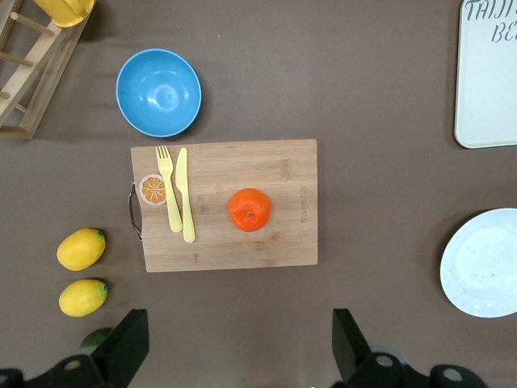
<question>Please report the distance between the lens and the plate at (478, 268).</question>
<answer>Roughly 62.1 cm from the viewpoint.</answer>
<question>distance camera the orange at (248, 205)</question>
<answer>Around 52.1 cm.</answer>
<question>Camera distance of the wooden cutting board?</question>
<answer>I'd estimate 56.4 cm.</answer>
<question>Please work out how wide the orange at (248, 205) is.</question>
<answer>Close to 7.1 cm.</answer>
